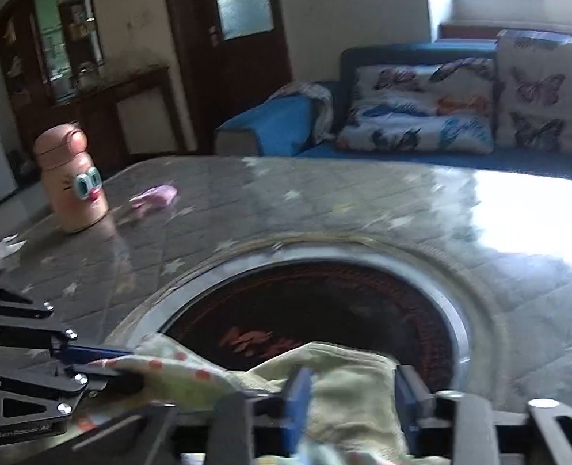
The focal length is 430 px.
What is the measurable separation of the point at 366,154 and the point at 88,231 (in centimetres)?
120.8

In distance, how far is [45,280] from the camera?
468 millimetres

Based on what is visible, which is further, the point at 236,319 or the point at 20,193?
the point at 20,193

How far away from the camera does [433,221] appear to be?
15.83 inches

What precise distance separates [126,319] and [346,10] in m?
1.955

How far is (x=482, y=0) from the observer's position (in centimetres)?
197.4

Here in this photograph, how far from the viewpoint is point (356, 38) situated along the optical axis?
6.309 feet

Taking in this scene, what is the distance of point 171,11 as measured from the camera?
2.449m

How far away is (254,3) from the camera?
248.4cm

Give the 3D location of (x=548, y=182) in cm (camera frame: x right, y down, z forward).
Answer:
(30.5, -6.5, 43.4)

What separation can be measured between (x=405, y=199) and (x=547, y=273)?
7.53 inches

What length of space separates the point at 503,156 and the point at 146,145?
2.526 metres

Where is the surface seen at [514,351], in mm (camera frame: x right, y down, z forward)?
(143, 74, 235)

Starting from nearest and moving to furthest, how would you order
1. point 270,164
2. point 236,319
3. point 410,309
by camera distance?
point 410,309 → point 236,319 → point 270,164

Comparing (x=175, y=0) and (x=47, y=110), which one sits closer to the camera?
(x=175, y=0)

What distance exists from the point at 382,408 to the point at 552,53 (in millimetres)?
1617

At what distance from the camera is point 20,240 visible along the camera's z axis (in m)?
0.620

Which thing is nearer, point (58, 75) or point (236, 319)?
point (236, 319)

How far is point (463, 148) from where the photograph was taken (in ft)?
4.723

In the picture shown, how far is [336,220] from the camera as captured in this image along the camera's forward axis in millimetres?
440

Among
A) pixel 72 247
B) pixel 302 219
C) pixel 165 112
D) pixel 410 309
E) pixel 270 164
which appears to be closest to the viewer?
pixel 410 309

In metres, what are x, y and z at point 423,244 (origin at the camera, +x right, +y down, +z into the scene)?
(0.123, 0.010, 0.372)

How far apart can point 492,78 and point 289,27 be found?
110.3cm
